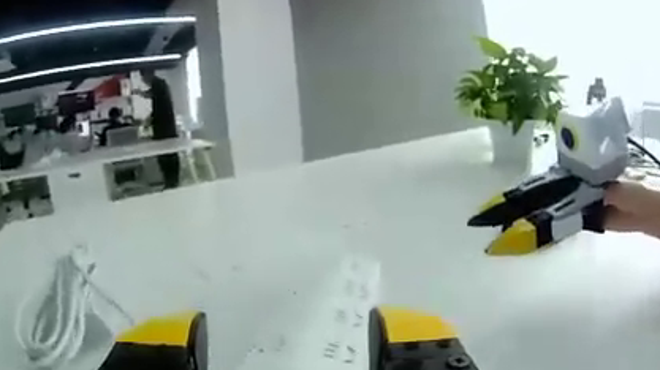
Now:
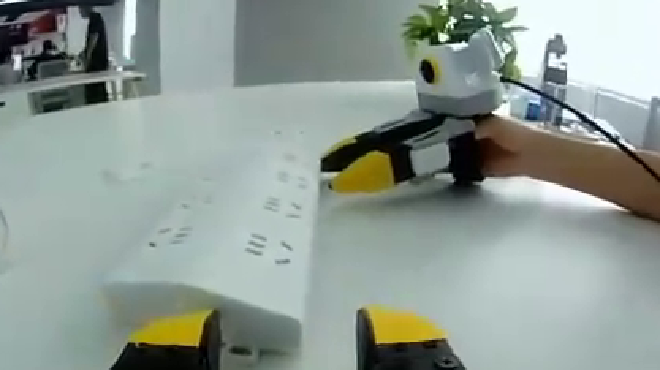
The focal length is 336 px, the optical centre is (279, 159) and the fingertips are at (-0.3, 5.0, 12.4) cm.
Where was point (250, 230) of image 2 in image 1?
[327, 339]
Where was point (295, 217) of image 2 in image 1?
[358, 325]
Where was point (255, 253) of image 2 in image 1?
[330, 357]
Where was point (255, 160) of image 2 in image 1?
[330, 270]
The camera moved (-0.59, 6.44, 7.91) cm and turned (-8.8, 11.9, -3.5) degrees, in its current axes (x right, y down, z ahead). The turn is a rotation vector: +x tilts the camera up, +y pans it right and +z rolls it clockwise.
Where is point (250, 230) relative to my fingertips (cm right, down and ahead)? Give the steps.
Match in image 1: (327, 339)
Lens distortion: too large to triangulate
Depth ~ 16.8 cm
Right of the camera = (x - centre x) * depth / focal length = (250 - 279) * 16.8 / 336 = -1.5 cm
Down from the camera = (y - centre y) * depth / focal length = (230 - 159) * 16.8 / 336 = 3.5 cm
From the fingertips = (right, down, depth) - fingertips = (-1.5, 3.5, 16.8) - (-0.3, 5.0, 12.4) = (-1.2, -1.5, 4.4) cm
Would the fingertips close on that exact spot? no
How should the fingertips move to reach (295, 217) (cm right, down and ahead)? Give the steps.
Match in image 1: (358, 325)
Lens distortion: too large to triangulate
Depth ~ 19.4 cm
Right of the camera = (x - centre x) * depth / focal length = (295 - 279) * 19.4 / 336 = 0.9 cm
Down from the camera = (y - centre y) * depth / focal length = (217 - 159) * 19.4 / 336 = 3.3 cm
From the fingertips = (right, down, depth) - fingertips = (0.9, 3.3, 19.4) - (-0.3, 5.0, 12.4) = (1.2, -1.7, 7.0) cm
Would the fingertips close on that exact spot? no
